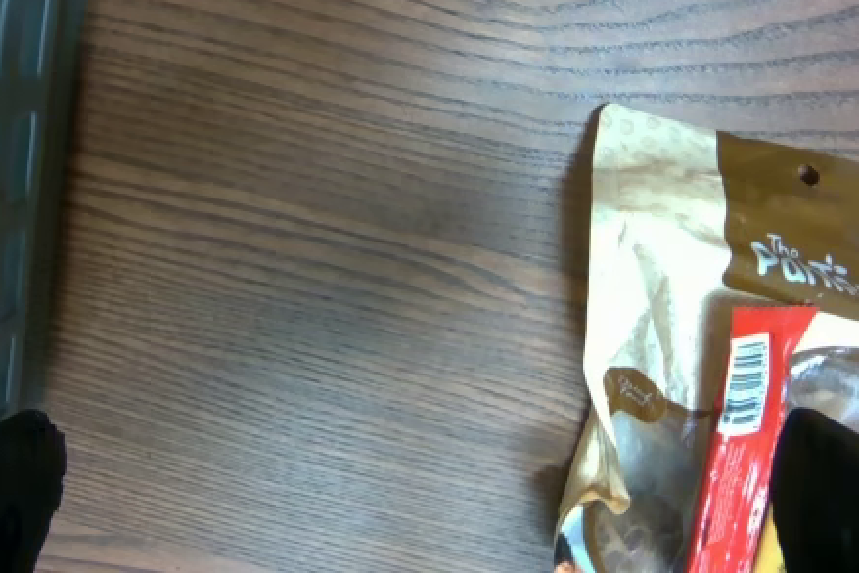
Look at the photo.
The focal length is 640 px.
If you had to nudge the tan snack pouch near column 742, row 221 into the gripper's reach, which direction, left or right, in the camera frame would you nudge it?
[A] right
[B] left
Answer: B
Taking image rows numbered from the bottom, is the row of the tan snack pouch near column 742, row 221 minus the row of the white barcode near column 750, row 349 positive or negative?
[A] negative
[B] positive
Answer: B
